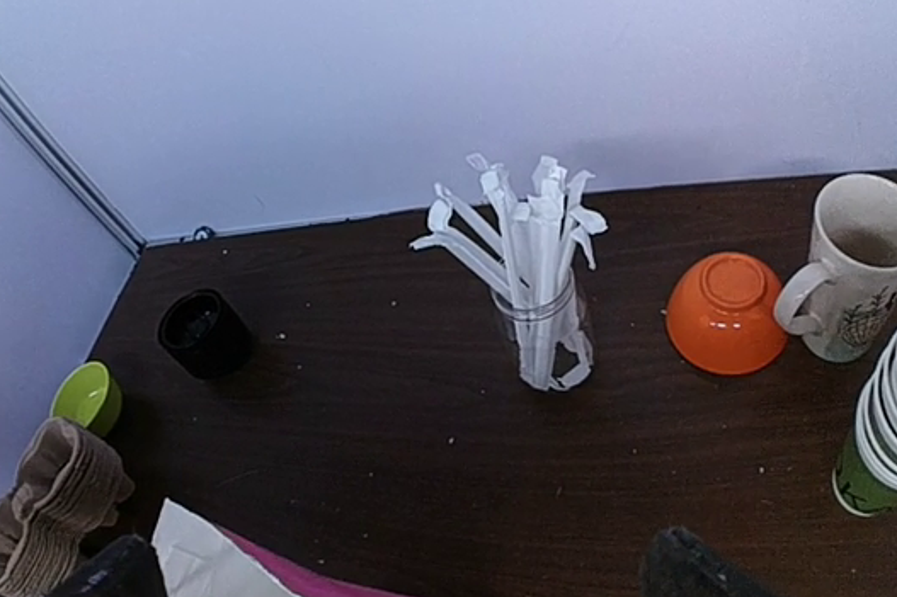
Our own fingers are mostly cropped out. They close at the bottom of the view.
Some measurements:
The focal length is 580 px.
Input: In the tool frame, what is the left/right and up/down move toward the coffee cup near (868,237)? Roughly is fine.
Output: 0.35 m right, 0.02 m down
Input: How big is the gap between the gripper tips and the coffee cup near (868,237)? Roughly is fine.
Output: 0.43 m
